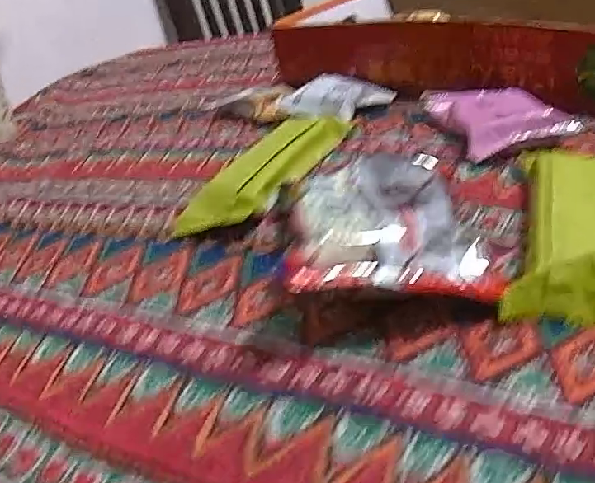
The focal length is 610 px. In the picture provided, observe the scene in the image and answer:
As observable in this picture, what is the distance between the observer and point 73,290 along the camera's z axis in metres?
0.329

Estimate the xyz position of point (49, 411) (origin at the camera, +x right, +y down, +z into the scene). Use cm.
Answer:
(-10.9, 6.7, 24.3)

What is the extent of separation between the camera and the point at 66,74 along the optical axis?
92.8cm

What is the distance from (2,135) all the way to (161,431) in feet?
1.980

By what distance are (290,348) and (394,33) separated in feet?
1.023

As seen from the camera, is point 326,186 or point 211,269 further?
point 211,269

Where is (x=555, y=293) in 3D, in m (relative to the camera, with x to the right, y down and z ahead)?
(0.101, 0.018, 0.227)

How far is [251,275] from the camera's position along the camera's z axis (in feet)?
0.983

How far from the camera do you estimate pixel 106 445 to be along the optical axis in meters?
0.219

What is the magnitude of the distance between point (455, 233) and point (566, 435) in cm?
9.6

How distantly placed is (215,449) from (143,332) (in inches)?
3.53

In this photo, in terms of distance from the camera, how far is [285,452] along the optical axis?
19.7cm

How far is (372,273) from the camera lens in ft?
0.749

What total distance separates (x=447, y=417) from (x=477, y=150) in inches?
8.24

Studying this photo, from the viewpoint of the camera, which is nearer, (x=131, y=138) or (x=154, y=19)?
(x=131, y=138)

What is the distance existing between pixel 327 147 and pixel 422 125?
0.247ft

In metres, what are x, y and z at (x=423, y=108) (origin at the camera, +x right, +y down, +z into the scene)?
(0.094, -0.106, 0.466)

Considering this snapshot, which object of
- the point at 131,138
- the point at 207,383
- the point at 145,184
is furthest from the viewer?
the point at 131,138

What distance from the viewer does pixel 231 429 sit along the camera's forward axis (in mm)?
213

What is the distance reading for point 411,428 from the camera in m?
0.195

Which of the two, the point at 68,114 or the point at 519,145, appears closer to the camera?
the point at 519,145

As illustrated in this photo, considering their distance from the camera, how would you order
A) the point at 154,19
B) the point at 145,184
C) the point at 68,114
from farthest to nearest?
the point at 154,19
the point at 68,114
the point at 145,184

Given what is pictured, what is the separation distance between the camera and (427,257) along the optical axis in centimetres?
23.3
